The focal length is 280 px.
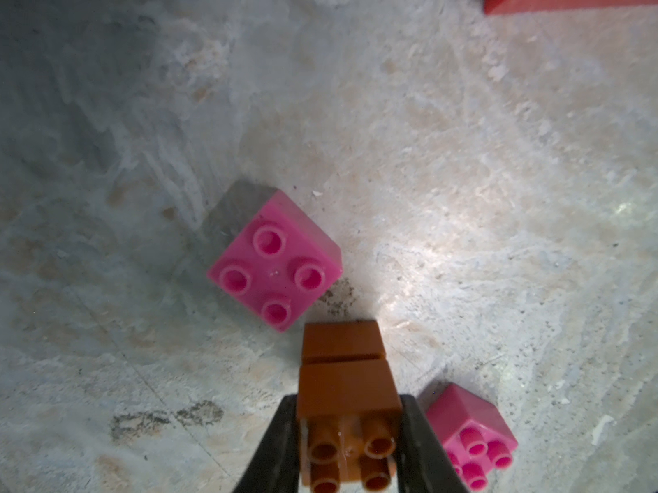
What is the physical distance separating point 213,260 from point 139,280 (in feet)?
0.099

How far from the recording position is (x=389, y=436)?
7.5 centimetres

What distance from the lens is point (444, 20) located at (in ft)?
0.266

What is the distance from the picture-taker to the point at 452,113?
9.0cm

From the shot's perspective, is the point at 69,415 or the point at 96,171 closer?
the point at 96,171

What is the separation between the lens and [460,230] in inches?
4.07

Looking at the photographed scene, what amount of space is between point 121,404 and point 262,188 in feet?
0.393

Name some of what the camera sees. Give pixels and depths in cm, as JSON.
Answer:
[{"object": "pink brick", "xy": [274, 273], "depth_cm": 8.9}, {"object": "orange bricks", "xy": [343, 366], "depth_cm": 9.1}]

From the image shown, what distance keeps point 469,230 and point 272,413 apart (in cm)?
12.1

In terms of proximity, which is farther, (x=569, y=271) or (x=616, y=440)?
(x=616, y=440)

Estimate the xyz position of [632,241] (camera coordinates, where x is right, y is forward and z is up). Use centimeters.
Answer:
(12.3, 10.4, 0.2)

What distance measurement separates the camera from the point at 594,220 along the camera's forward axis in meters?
0.101

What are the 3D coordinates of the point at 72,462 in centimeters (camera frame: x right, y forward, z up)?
(-13.0, 14.7, -10.3)

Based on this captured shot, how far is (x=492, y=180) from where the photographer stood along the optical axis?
0.318 feet

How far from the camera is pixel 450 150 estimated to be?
0.307 ft

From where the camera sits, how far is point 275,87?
0.088 metres

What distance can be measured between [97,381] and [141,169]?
0.096m
